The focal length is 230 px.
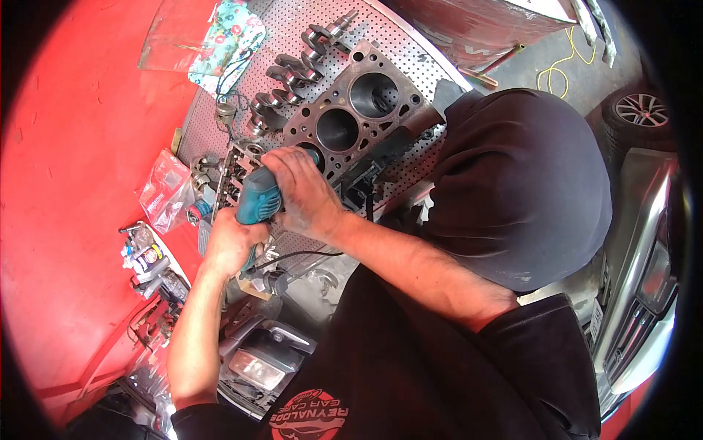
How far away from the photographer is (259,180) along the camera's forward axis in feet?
0.81

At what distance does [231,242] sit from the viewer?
25.1 centimetres

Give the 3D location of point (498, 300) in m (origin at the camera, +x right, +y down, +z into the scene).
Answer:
(0.157, 0.074, 0.182)

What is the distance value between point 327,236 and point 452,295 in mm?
180

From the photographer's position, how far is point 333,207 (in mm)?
316

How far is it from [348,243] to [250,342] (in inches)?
60.92

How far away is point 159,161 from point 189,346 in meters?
0.91

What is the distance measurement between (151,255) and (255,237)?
2.967 ft

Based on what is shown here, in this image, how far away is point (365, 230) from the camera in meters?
0.29

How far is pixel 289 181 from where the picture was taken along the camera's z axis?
10.60 inches

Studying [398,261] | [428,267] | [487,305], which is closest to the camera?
[487,305]

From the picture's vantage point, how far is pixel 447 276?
22.1cm

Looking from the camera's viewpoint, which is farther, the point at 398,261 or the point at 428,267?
the point at 398,261

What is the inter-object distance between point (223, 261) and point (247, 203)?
0.259ft

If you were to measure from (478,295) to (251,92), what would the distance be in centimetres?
76.1

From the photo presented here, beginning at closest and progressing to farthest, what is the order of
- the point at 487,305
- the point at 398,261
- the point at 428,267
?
the point at 487,305 < the point at 428,267 < the point at 398,261

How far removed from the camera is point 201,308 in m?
0.23

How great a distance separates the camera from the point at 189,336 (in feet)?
0.72

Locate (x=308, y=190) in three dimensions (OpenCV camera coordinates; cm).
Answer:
(-4.5, -4.7, 28.6)

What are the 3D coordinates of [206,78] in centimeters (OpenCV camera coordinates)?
(-47.9, -52.1, 54.9)

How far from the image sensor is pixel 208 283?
0.24 m

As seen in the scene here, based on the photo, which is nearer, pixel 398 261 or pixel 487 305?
pixel 487 305
